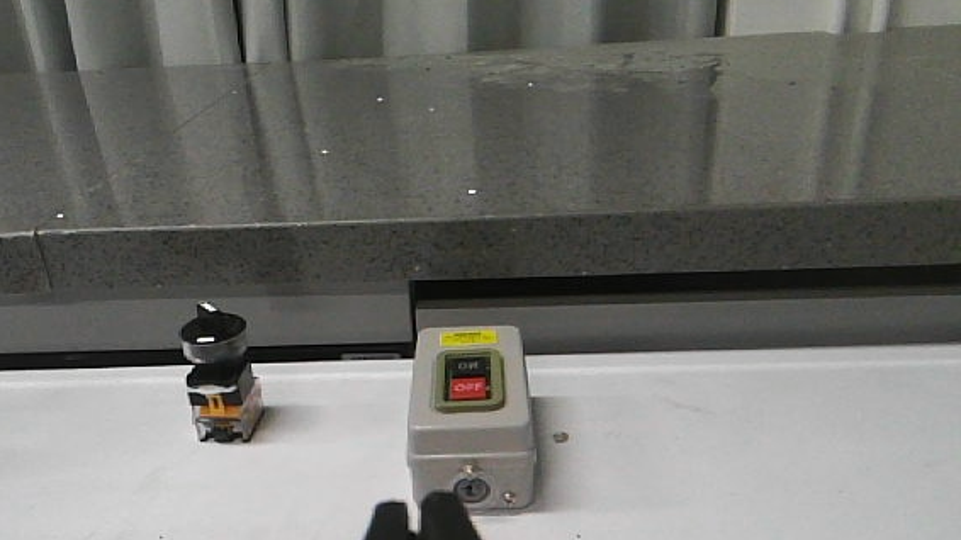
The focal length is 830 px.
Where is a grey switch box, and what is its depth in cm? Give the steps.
Location: (469, 428)
Edge pixels: (410, 418), (530, 418)
Size in pixels = 530 - 410 = 120 px
True size: about 5.5 cm
Distance = focal length * true size / size in pixels = 830 * 5.5 / 120 = 38.0 cm
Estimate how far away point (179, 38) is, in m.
1.05
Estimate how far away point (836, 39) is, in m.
0.94
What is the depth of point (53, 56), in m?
1.07
